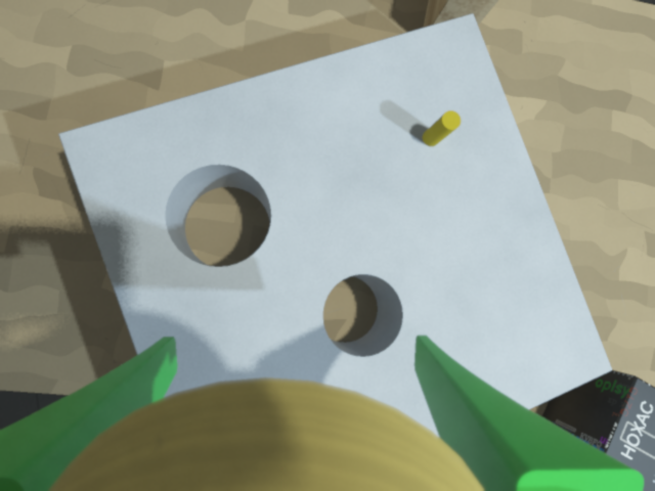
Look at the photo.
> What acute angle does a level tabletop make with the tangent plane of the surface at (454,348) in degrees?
~0°.
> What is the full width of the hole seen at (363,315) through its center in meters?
~0.034 m.
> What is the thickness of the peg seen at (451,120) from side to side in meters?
~0.008 m.
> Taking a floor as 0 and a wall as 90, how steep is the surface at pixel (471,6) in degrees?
~90°.
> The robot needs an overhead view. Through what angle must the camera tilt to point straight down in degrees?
~9°.
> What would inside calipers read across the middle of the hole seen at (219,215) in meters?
~0.042 m.
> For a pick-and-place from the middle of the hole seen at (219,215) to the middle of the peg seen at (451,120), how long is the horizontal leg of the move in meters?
~0.097 m.
